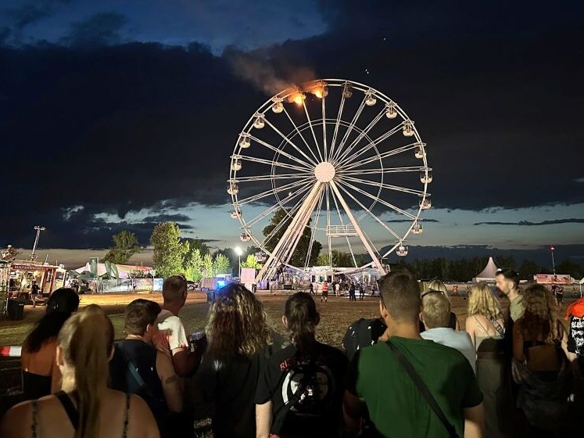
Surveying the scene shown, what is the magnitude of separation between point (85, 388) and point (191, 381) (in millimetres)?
2517

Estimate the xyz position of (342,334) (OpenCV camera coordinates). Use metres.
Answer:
(1.59, 3.67, 14.03)

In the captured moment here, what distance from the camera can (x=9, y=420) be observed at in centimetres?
177

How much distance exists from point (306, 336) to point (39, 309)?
29.3 m

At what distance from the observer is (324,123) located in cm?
3513

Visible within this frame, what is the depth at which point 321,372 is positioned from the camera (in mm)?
3153

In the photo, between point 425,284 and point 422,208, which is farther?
point 422,208

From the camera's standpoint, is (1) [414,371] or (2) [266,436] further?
(2) [266,436]

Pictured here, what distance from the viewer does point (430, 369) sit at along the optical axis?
236 cm

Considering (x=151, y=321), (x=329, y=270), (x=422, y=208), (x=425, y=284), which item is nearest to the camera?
(x=151, y=321)

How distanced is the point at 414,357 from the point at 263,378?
1112 millimetres

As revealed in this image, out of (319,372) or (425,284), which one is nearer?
(319,372)

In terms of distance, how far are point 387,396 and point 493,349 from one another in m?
3.32

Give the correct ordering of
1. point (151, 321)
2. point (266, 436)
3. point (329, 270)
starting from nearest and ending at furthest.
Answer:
point (266, 436)
point (151, 321)
point (329, 270)

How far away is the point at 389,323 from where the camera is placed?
2.61 m

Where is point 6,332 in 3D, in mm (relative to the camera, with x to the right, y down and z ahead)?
(-9799, 3907, 15114)

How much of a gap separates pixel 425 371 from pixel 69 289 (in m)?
3.38

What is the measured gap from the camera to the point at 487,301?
5198 mm

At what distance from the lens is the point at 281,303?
94.0ft

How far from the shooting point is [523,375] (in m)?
4.36

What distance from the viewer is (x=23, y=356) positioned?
3.66 m

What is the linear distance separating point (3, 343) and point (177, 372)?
11.3 metres

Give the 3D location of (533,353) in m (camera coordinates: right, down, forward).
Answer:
(2.40, 1.33, 4.39)
